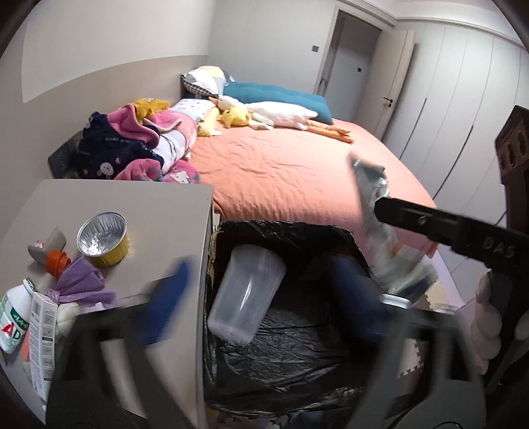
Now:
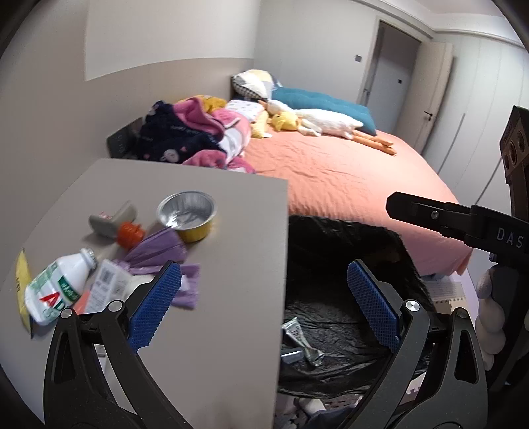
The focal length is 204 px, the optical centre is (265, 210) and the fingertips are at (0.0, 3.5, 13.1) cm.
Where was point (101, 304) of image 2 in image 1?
[37, 334]
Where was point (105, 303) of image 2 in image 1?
[40, 333]
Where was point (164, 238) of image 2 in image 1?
[80, 266]
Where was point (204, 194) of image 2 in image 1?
[118, 215]
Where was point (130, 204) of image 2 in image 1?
[58, 231]
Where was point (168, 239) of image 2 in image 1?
[84, 266]
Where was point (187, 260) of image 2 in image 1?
[106, 286]
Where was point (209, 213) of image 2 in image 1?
[122, 235]
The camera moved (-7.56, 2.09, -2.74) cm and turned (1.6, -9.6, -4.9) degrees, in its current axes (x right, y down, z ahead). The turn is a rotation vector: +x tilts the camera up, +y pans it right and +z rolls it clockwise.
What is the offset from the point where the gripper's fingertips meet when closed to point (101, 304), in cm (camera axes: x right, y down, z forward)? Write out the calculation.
Same point in image 1: (37, 334)
Lens distortion: too large to triangulate
Estimated depth ≈ 13.3 cm
Right of the camera ≈ -15.8 cm
Down from the camera ≈ 9.1 cm
Offset = (right, down, depth) - fingertips = (-15.8, 9.1, 13.3) - (0.0, 3.5, 13.1) = (-15.8, 5.6, 0.2) cm
Is that point where the fingertips would close? no
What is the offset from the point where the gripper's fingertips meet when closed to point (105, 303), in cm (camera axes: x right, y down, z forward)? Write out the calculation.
Same point in image 1: (40, 333)
Lens distortion: too large to triangulate
Estimated depth ≈ 13.5 cm
Right of the camera ≈ -15.3 cm
Down from the camera ≈ 9.0 cm
Offset = (right, down, depth) - fingertips = (-15.3, 9.0, 13.5) - (0.0, 3.5, 13.1) = (-15.3, 5.5, 0.4) cm
Is that point where the fingertips would close? no
